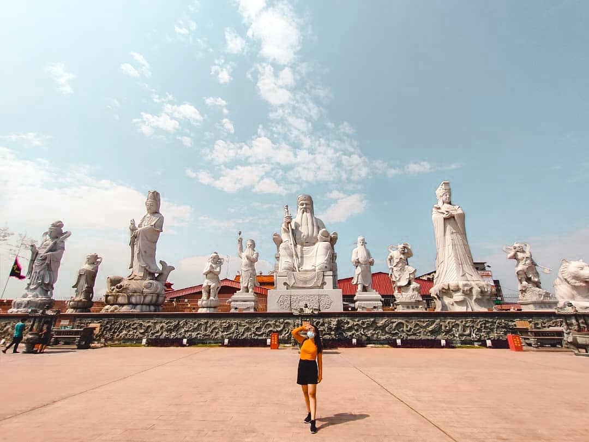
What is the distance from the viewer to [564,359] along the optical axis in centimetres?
670

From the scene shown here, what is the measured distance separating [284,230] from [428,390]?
979cm

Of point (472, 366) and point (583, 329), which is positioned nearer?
point (472, 366)

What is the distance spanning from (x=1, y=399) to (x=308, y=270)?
29.6 ft

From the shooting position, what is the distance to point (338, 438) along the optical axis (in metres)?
2.65

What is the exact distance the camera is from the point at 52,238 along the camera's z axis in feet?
40.5

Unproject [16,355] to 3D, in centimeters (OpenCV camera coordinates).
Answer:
(-738, 357, 775)

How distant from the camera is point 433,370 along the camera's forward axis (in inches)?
221

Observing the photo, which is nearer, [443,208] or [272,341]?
[272,341]

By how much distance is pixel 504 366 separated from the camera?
594 centimetres

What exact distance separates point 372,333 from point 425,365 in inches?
136

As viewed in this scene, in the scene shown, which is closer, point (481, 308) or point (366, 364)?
point (366, 364)

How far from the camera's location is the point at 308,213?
14.4m

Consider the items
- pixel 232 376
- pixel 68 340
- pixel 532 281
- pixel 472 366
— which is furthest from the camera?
pixel 532 281

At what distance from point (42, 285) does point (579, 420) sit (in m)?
15.8

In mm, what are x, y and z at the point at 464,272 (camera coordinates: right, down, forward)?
(6361, 1909, 10945)

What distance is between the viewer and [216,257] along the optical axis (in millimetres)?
13000

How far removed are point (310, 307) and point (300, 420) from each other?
23.6ft

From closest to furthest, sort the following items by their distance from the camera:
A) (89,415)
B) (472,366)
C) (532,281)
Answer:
1. (89,415)
2. (472,366)
3. (532,281)

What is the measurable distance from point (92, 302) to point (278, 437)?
512 inches

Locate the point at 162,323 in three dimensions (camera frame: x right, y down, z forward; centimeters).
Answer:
(-444, 345, 985)

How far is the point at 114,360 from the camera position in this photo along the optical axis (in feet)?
22.5

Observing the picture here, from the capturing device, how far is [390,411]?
330 cm
